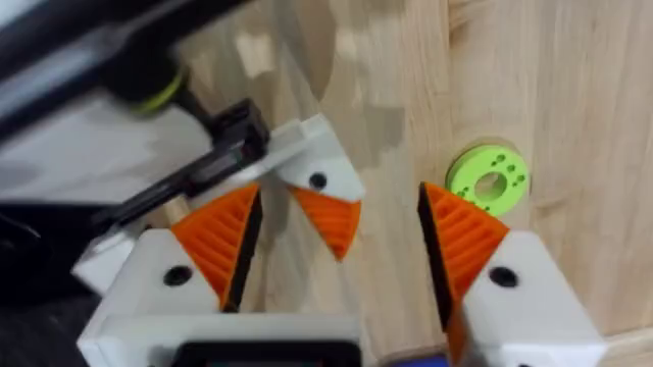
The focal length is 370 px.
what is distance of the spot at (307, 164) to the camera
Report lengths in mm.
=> roughly 209 mm
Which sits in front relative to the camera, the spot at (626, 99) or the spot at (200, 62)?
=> the spot at (200, 62)
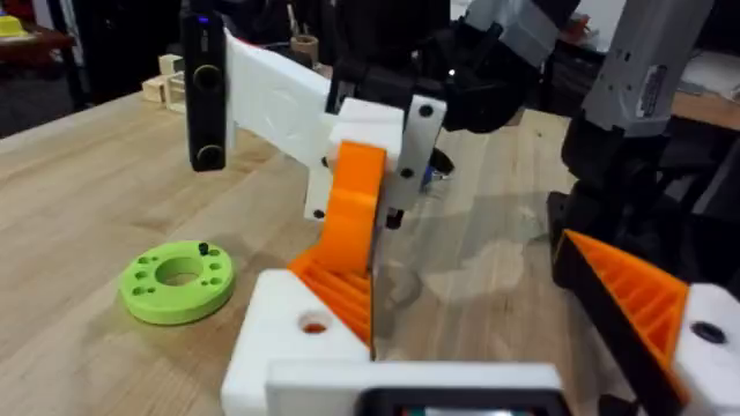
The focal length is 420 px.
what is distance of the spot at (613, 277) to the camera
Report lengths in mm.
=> roughly 168 mm
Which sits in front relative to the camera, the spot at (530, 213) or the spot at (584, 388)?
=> the spot at (584, 388)
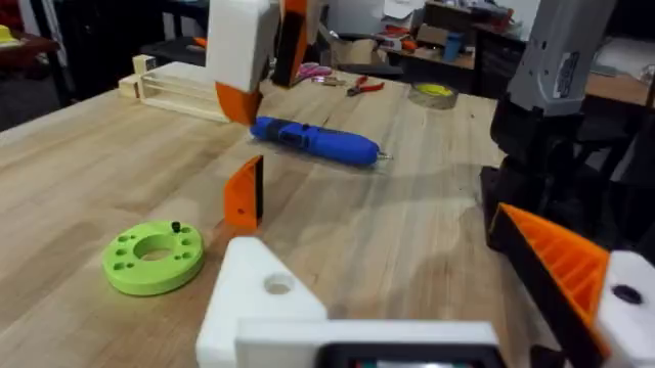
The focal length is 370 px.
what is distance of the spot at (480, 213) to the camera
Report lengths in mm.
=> roughly 493 mm
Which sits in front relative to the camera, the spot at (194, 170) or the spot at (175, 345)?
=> the spot at (175, 345)
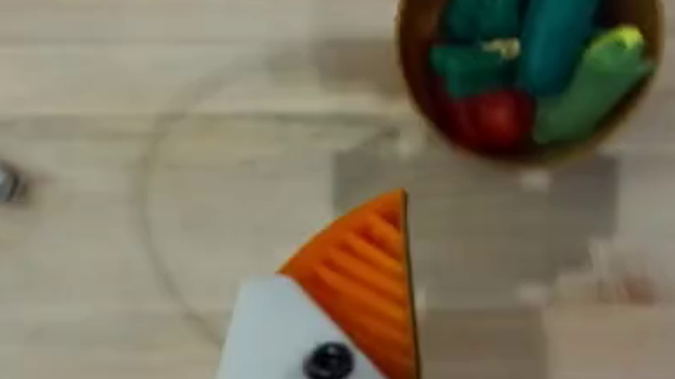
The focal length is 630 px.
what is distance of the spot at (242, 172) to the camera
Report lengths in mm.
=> roughly 456 mm
